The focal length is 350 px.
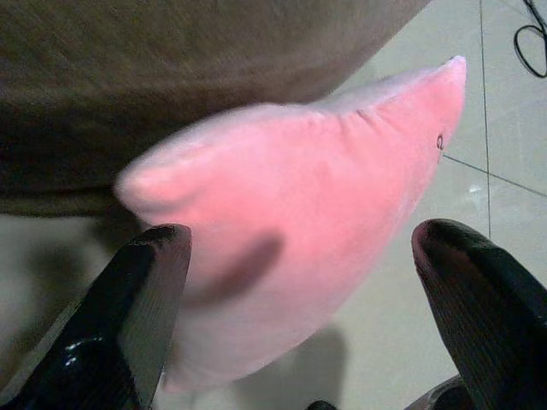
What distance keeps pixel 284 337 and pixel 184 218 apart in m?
0.170

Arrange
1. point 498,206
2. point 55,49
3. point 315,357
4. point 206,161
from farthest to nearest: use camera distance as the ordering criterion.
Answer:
point 498,206 > point 315,357 > point 206,161 > point 55,49

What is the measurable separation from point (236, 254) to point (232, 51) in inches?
3.80

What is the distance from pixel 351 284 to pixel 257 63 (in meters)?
0.171

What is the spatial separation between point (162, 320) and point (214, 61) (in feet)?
0.380

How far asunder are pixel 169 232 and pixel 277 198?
9.0 cm

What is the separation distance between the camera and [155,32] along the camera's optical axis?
135 mm

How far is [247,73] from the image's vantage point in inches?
6.52

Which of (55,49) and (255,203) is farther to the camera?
(255,203)

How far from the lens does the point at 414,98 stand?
0.245 metres

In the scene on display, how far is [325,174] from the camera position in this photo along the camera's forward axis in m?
0.192

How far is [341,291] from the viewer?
258 millimetres

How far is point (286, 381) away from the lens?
0.489 metres

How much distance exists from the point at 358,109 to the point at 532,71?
37.69 inches

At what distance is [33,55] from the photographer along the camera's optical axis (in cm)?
12.3

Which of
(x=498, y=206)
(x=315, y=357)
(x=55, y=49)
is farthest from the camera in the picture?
(x=498, y=206)

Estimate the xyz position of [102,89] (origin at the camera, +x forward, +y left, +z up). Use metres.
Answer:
(0.140, 0.070, 0.047)

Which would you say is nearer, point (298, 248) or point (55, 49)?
point (55, 49)

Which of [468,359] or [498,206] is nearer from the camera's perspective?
[468,359]

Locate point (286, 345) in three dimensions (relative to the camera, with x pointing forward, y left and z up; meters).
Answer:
(0.302, -0.011, -0.123)

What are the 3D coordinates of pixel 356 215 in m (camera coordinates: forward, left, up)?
(0.212, -0.050, -0.007)

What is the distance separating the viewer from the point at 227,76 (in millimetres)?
161

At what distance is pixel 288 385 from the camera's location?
489mm
